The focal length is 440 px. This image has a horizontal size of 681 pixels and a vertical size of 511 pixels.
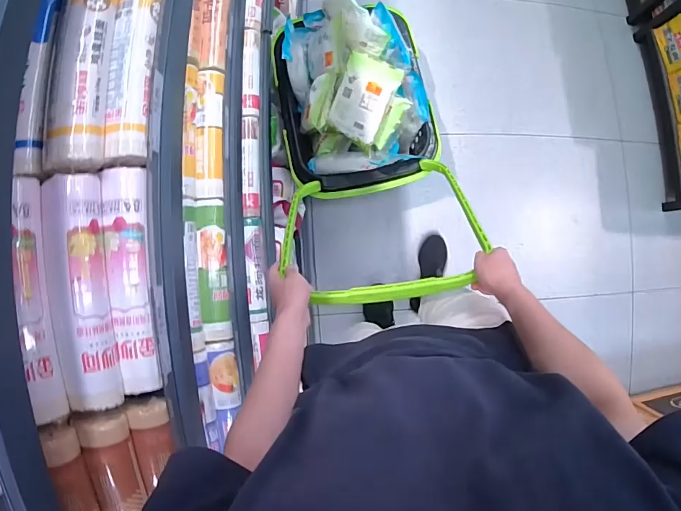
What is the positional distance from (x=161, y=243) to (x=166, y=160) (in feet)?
0.33

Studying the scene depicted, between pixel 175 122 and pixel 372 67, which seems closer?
pixel 175 122

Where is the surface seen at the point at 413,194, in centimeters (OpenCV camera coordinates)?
(24.9, -21.0, 149.4)

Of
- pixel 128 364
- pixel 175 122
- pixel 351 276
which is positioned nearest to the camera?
pixel 128 364

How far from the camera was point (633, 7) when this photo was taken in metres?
1.47

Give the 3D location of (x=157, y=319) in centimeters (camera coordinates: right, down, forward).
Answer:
(-20.7, 6.9, 46.5)

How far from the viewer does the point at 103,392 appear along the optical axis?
1.280 feet

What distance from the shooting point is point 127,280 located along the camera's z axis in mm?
447

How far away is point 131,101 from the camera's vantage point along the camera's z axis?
0.46 meters

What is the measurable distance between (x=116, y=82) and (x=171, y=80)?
0.294 ft

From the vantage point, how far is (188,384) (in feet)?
1.68

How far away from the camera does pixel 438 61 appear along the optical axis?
1.61 metres

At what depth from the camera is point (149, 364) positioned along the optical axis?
1.462ft

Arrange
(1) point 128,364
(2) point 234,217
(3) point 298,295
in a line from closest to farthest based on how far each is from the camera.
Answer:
1. (1) point 128,364
2. (3) point 298,295
3. (2) point 234,217

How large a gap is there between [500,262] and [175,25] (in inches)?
22.90

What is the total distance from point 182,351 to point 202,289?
25.2 centimetres

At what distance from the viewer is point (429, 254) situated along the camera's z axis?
1.50 metres

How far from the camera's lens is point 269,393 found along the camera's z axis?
1.695ft

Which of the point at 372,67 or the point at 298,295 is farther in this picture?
the point at 372,67

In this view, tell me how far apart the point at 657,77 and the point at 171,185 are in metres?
1.95

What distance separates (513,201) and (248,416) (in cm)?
135.8

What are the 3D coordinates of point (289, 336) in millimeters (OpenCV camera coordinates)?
(-69, 107, 579)
